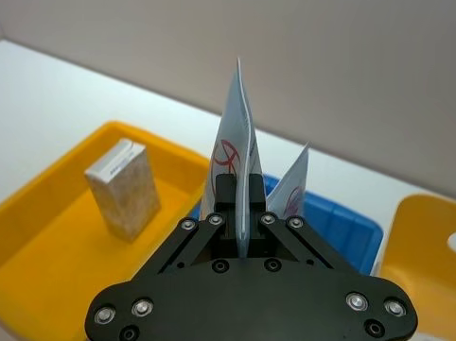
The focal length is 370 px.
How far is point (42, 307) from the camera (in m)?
0.37
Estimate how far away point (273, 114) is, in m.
0.55
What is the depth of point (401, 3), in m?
0.37
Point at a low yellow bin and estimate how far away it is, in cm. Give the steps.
Location: (34, 261)
Opposite edges: (4, 326), (134, 127)
Size in the image = √((134 - 4)² + (326 - 127)²) = 238 px
Actual size ≈ 24.7 cm
Distance from the camera = focal length × actual size / size in the image = 370 × 24.7 / 238 = 38.4 cm
